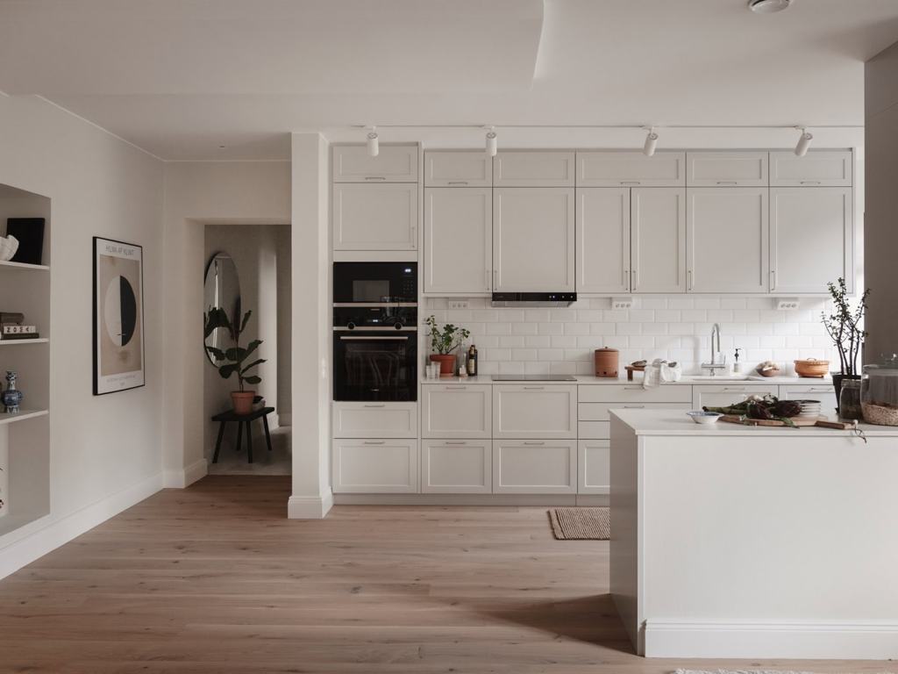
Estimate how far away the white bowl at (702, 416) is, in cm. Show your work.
Edge pixels: (687, 414), (719, 418)
Real span ≈ 13.7 cm
Apparent span = √((719 - 687)² + (418 - 414)²) = 32 px
Focal length ≈ 630 px
Depth = focal length · real span / apparent span = 630 · 13.7 / 32 = 269.7 cm
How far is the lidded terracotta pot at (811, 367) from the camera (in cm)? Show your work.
Edge pixels: (794, 368), (828, 368)
Real span ≈ 27.3 cm
Apparent span = 828 - 794 = 34 px
Depth = focal length · real span / apparent span = 630 · 27.3 / 34 = 505.9 cm
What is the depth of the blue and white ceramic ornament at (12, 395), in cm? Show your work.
Edge pixels: (11, 370), (11, 414)
Real span ≈ 24.8 cm
Apparent span = 414 - 370 = 44 px
Depth = focal length · real span / apparent span = 630 · 24.8 / 44 = 355.1 cm
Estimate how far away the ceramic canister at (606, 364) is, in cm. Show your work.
Edge pixels: (606, 347), (606, 378)
Real span ≈ 25.2 cm
Apparent span = 378 - 347 = 31 px
Depth = focal length · real span / apparent span = 630 · 25.2 / 31 = 512.1 cm
